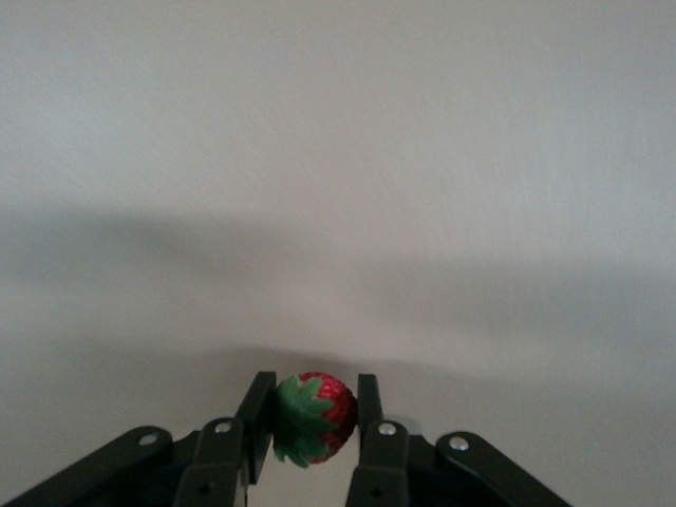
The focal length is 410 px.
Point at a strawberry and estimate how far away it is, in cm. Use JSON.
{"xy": [315, 406], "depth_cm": 13.6}
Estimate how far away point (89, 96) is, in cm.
17.1
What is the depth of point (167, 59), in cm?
17.0
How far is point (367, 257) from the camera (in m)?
0.182
